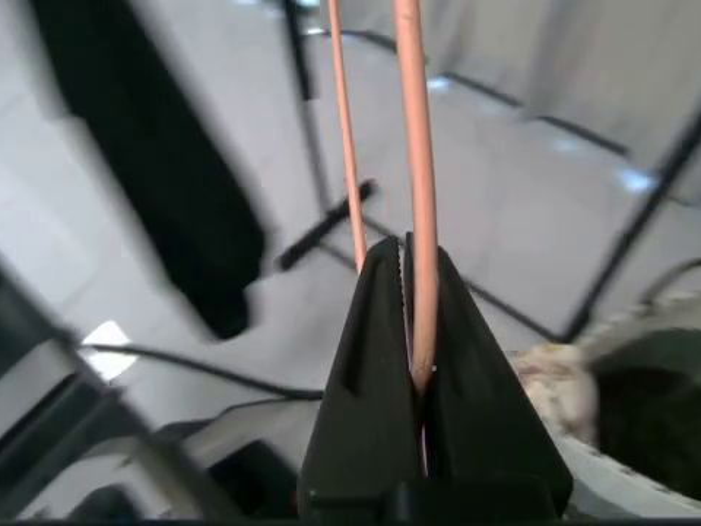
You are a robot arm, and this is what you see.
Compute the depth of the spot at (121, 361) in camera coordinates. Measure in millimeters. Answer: Estimated at 1232 millimeters.
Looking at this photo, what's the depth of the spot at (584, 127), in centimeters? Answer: Roughly 152.0 centimeters.
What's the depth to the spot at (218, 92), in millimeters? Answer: About 1832 millimeters.
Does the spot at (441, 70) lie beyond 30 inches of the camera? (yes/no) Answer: Yes.
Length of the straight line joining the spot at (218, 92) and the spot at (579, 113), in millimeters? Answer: I get 1300 millimeters.
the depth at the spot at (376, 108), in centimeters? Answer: The spot at (376, 108) sits about 169.9 centimeters away.
